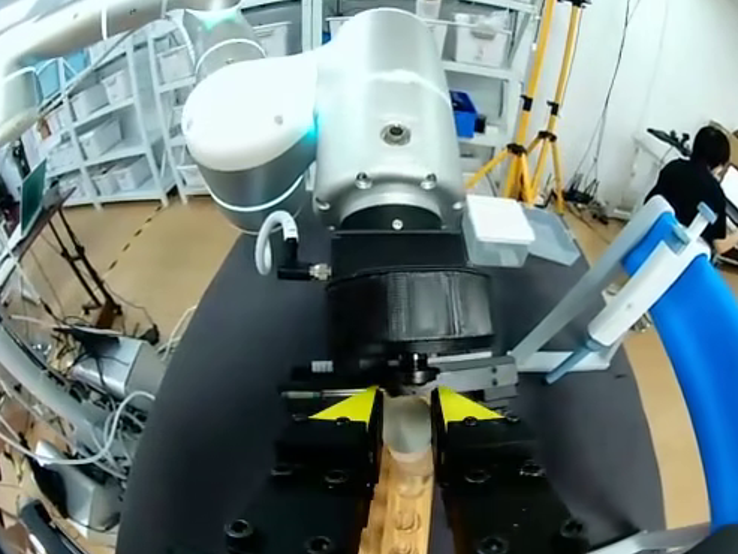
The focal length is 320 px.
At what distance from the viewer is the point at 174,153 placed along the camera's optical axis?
1.972 m

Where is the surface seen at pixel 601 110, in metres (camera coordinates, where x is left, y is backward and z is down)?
(-1.694, -1.644, -1.275)

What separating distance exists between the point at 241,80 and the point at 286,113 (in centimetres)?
4.5

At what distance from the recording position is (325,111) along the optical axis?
185mm

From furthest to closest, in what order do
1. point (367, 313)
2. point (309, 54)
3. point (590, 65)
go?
point (590, 65) > point (309, 54) > point (367, 313)

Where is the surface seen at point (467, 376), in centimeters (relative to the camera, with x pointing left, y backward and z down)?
(-5.1, -15.5, 5.3)

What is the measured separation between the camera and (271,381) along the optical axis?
377 millimetres

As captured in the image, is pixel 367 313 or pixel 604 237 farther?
pixel 604 237

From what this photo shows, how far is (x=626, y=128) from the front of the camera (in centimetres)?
167.9

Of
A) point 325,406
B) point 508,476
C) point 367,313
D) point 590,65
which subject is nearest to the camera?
point 508,476

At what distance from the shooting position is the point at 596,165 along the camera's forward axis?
6.468 ft

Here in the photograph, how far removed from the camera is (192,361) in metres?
0.393

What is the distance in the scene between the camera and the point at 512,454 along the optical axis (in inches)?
3.12

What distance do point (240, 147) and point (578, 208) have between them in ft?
8.575

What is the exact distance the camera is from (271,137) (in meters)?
0.191

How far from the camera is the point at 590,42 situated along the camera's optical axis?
1.309 m

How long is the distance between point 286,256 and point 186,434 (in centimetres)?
31.0

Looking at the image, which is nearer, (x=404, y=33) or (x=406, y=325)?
(x=406, y=325)

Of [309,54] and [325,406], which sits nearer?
[325,406]

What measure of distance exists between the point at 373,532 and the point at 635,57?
9.454 ft

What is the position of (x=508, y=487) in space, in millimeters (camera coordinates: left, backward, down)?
(-37, -67, 59)

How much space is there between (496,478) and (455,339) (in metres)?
0.046

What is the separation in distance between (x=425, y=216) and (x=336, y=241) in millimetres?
51
